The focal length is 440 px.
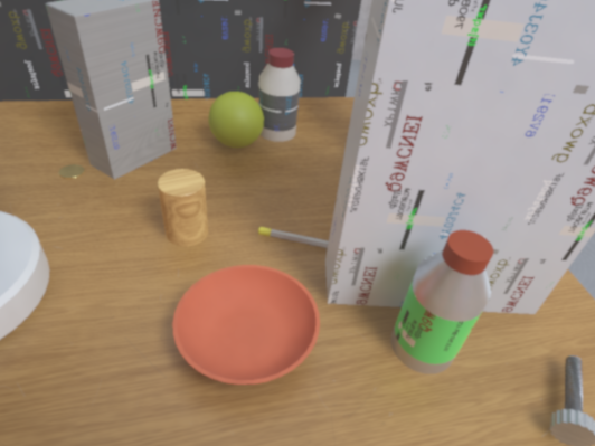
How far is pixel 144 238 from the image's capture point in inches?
16.91

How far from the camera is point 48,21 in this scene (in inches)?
33.67

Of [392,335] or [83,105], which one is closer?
[392,335]

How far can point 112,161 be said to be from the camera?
0.480m

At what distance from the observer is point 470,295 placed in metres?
0.286

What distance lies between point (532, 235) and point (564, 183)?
1.91 inches

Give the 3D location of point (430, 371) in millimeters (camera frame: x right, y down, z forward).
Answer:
(104, 117, 339)

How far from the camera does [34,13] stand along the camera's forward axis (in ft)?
2.763

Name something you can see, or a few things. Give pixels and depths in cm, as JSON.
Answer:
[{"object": "ball", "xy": [236, 120], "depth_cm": 51.7}, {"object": "bottle", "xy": [443, 303], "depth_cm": 29.0}, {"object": "box", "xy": [116, 76], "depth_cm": 44.0}]

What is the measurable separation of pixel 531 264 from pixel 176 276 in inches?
11.92

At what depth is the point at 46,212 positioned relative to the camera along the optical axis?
1.462 ft

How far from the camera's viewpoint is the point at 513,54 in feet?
0.793

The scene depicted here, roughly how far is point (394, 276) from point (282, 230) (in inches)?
5.40

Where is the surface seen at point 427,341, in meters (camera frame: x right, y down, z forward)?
(0.095, 0.087, 0.316)

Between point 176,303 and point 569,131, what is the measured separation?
12.50 inches

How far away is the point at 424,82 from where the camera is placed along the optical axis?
25.3 cm
